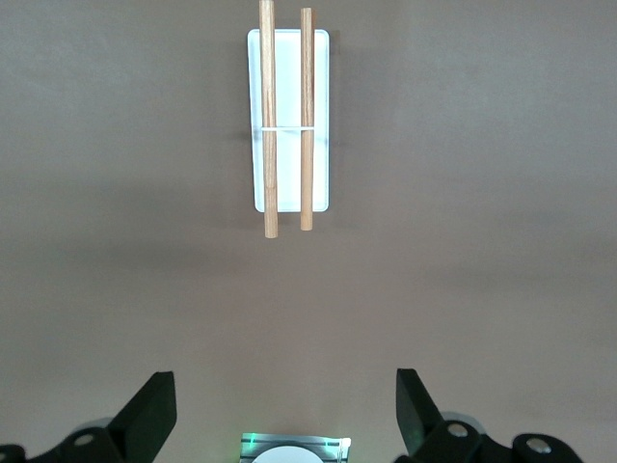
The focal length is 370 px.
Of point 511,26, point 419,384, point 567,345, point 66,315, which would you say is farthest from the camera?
point 567,345

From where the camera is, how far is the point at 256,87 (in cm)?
49.6

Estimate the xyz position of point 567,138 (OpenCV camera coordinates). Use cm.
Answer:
(36.6, -13.9, 53.0)

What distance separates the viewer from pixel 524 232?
0.568 metres

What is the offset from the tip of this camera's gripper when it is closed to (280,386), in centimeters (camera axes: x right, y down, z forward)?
(-4.3, 19.2, 46.6)

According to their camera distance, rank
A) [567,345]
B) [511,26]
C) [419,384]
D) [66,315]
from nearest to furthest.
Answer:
[419,384]
[511,26]
[66,315]
[567,345]

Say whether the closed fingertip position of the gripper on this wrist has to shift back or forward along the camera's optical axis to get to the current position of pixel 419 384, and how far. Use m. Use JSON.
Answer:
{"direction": "back", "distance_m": 0.030}

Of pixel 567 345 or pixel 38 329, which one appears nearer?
pixel 38 329

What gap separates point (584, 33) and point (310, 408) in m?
0.691

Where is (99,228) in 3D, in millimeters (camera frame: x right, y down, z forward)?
(-311, -11, 545)

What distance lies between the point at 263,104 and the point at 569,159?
45.2 centimetres

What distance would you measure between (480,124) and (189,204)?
42.9 cm

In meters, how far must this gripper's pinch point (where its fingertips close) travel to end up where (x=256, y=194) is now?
0.384

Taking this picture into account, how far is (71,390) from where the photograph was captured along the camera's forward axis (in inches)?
24.40

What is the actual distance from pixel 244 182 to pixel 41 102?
0.287m

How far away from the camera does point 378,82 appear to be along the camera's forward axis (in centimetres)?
50.2

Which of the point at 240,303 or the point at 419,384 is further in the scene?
the point at 240,303

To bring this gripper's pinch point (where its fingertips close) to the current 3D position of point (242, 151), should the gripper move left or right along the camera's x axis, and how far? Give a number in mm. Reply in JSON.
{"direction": "left", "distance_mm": 86}

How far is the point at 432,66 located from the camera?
19.62 inches

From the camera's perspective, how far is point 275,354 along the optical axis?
2.011 ft

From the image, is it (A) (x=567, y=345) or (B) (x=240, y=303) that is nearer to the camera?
(B) (x=240, y=303)

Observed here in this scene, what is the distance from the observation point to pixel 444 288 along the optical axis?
0.589 meters

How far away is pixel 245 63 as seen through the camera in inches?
19.31

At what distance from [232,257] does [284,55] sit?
29.1 cm

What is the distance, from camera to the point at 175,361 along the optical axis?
2.003ft

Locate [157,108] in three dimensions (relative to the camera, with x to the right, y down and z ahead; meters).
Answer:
(-0.208, -0.172, 0.502)

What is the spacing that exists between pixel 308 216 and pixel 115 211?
0.297 m
